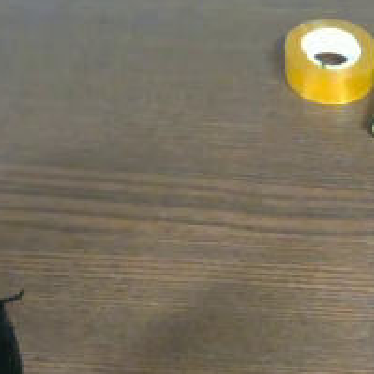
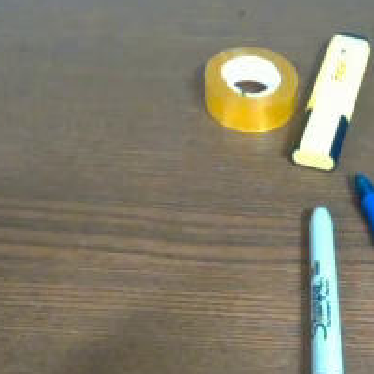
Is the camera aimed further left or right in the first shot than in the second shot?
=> Left.
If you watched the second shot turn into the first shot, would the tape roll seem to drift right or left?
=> Right.
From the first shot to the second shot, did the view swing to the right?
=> Yes.
